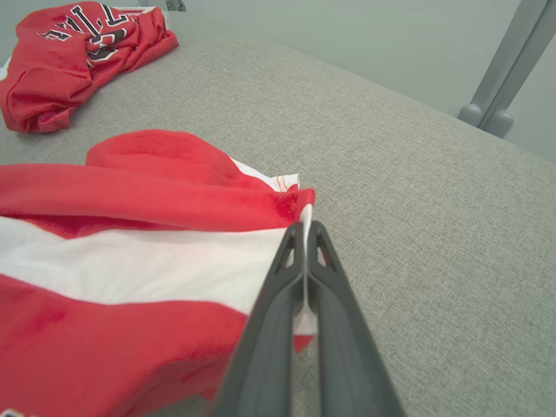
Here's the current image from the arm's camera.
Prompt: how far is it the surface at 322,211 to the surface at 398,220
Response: 5 cm

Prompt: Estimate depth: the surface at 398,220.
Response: 20 cm

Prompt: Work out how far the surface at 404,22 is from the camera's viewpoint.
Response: 53 cm

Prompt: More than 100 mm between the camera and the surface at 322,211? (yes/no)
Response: Yes

